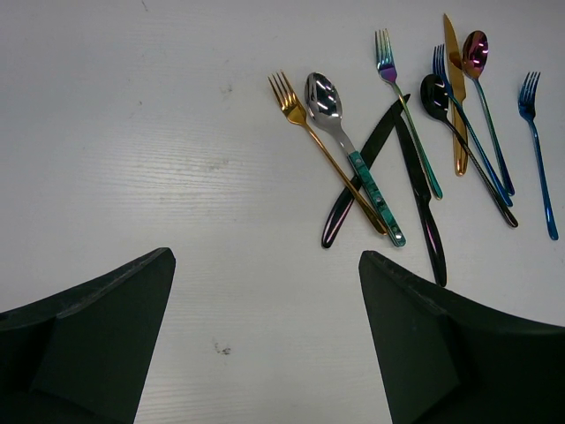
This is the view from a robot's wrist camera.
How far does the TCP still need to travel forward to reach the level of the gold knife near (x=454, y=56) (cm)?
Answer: 35.1 cm.
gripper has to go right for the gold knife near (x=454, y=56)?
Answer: Yes.
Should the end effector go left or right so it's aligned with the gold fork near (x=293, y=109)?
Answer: Right.
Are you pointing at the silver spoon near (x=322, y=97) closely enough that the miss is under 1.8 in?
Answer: No.
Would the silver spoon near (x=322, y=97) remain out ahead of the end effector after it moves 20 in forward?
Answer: No.
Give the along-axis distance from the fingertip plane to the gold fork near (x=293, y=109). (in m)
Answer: 0.252 m.
